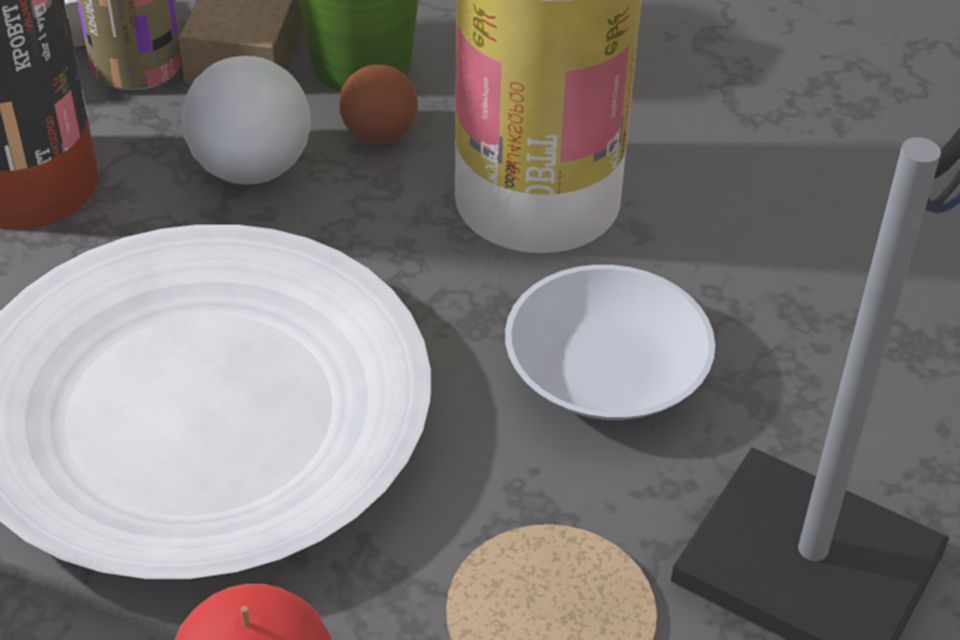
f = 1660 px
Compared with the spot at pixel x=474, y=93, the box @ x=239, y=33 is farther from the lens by 12.3 centimetres.
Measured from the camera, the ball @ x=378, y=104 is 87.6 centimetres away.
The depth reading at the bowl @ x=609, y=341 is 80.1 centimetres.
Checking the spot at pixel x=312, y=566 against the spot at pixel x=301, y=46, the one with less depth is the spot at pixel x=312, y=566.
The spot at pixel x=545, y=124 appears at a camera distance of 78.9 centimetres.
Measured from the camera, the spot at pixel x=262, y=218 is 86.4 centimetres away.
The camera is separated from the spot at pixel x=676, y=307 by 80.2 centimetres.
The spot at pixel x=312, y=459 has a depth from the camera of 74.7 centimetres.
